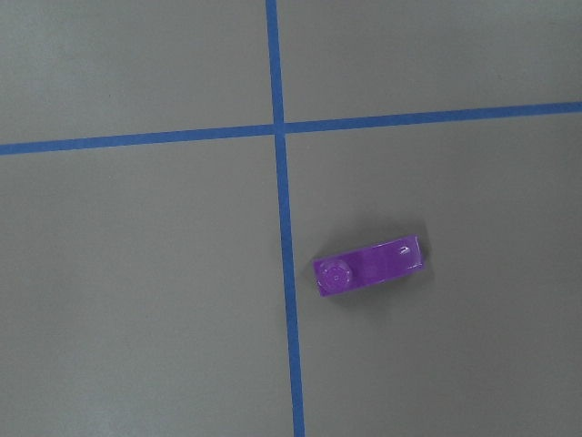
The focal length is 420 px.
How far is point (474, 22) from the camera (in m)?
0.38
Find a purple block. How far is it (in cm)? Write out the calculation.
Location: (391, 259)
Edge pixels: (364, 248), (373, 283)
Size in the image = sqrt((373 - 364)^2 + (283 - 248)^2) = 36 px
Real size: about 2.9 cm
Distance = focal length * real size / size in the image = 420 * 2.9 / 36 = 33.8 cm
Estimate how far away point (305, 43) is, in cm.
38.7
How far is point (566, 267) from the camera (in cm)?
37.3
